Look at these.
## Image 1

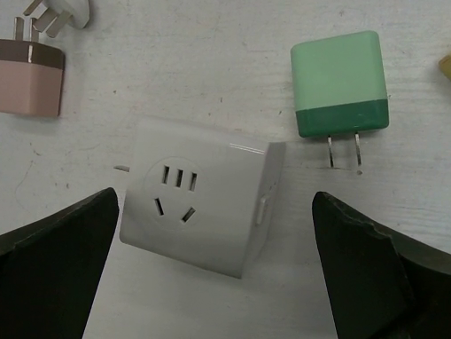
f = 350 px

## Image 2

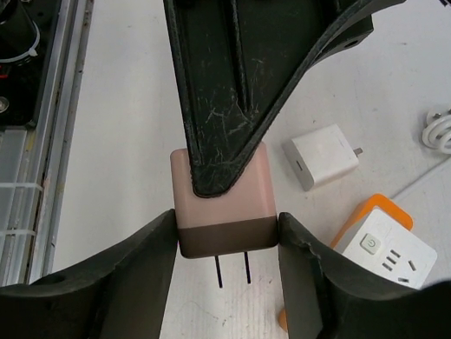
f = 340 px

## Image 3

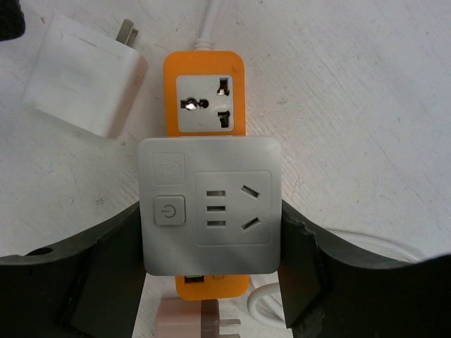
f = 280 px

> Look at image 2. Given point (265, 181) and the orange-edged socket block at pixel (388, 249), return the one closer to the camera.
point (265, 181)
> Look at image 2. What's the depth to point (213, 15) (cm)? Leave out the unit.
12.6
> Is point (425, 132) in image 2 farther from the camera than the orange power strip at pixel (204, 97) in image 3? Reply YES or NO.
YES.
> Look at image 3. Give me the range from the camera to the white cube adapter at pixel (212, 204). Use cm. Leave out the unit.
11.3
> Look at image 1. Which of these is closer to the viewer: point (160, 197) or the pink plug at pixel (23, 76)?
point (160, 197)
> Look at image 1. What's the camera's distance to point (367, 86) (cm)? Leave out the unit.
15.2
